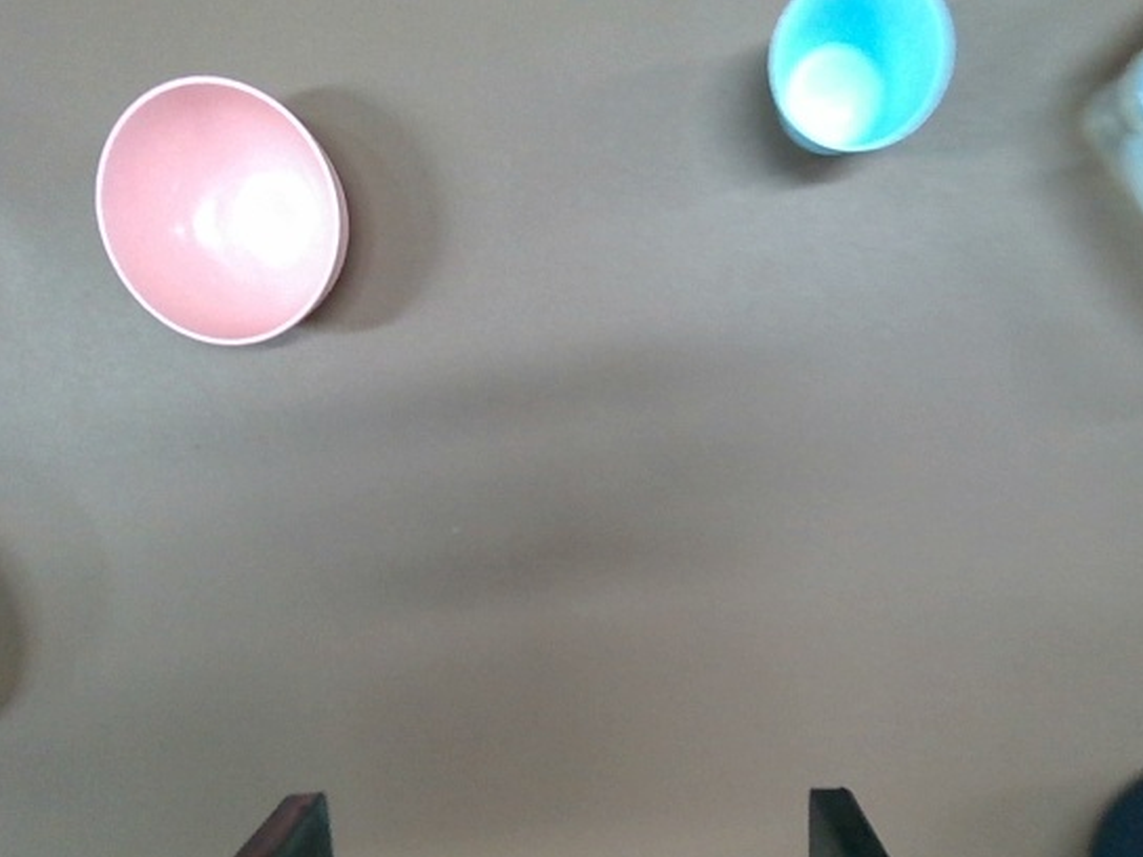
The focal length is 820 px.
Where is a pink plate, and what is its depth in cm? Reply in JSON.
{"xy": [217, 196], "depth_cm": 47.6}
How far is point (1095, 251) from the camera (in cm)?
44.1
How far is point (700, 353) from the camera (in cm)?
47.8
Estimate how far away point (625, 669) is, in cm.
53.4
